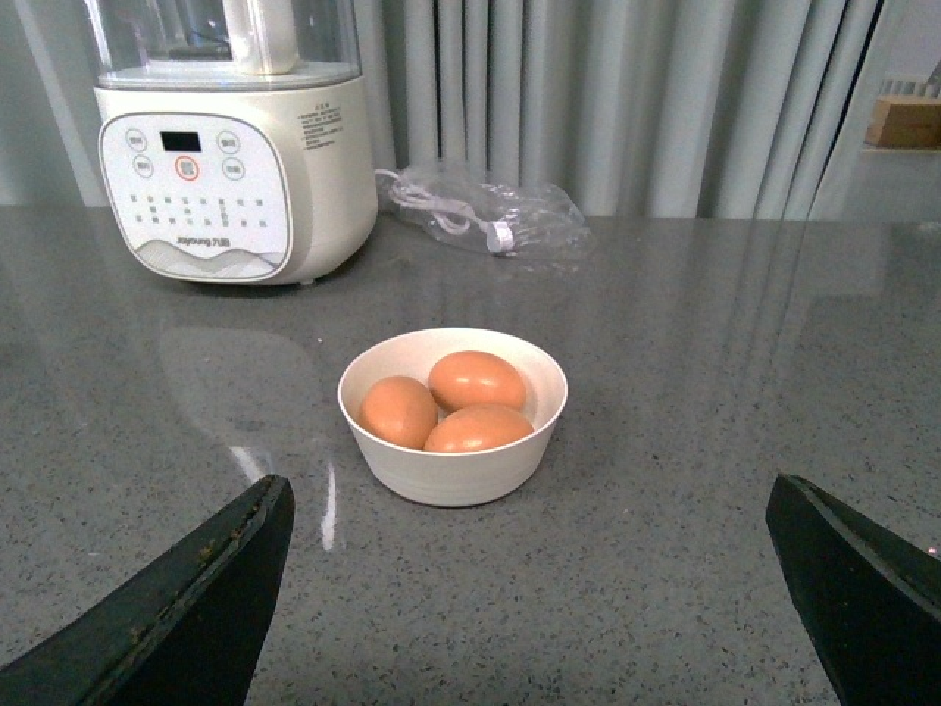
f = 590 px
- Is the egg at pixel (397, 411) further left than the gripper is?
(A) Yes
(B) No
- A
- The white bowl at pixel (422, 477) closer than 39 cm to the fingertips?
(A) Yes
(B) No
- A
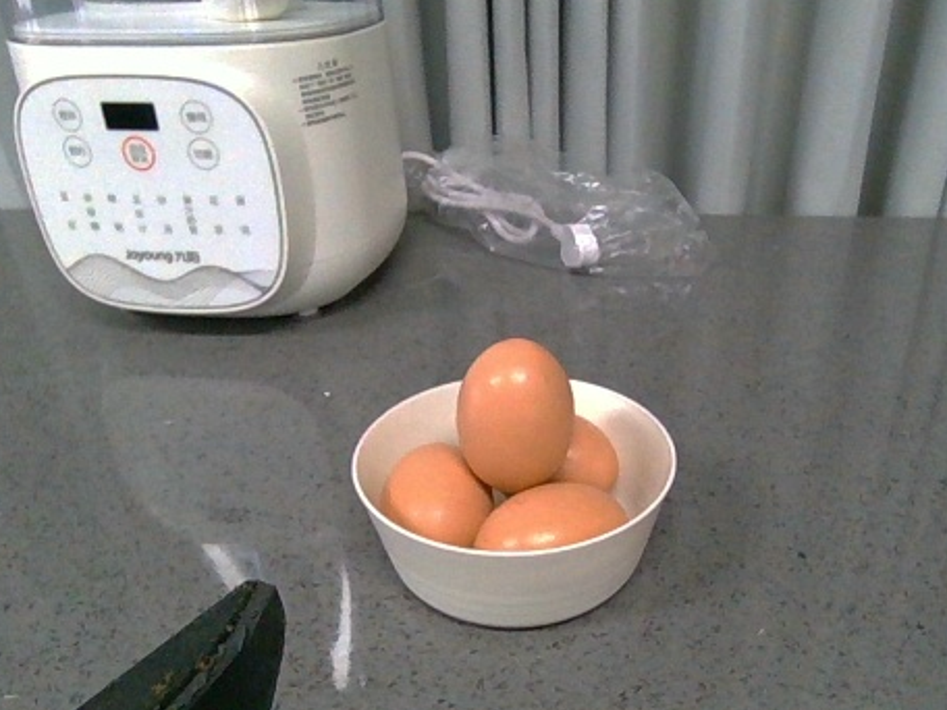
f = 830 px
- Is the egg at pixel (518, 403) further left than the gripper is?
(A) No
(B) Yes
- B
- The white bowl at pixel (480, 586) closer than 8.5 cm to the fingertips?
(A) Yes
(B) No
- B
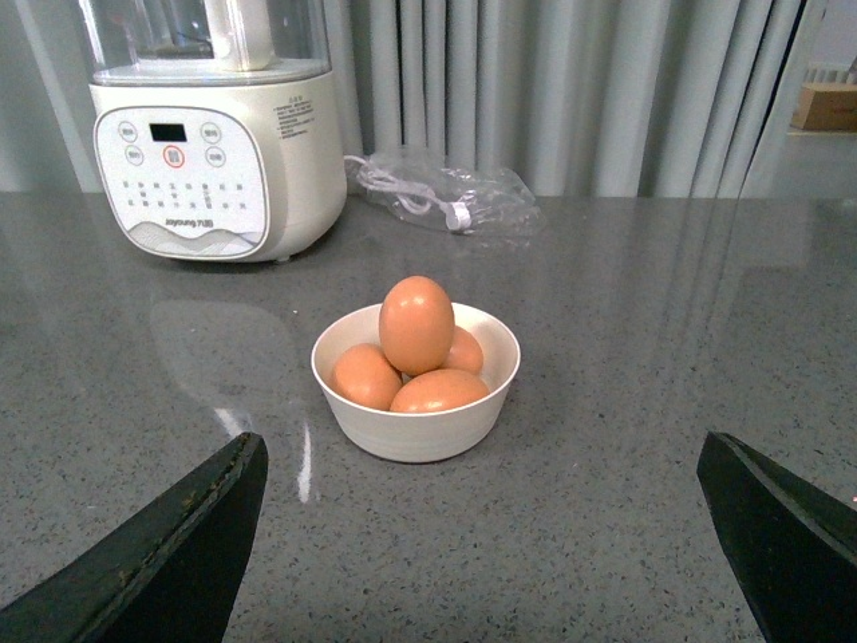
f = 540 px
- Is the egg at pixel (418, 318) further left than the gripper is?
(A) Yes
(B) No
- A
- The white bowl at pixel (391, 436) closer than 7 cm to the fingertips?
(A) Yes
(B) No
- B
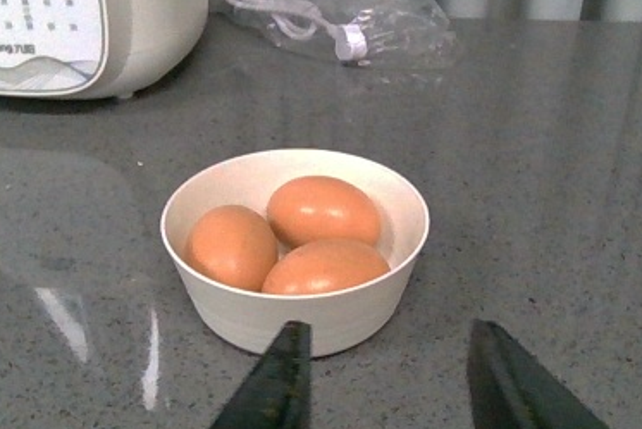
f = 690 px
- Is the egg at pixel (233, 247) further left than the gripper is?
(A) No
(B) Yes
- B
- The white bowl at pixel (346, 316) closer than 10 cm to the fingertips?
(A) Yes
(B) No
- B
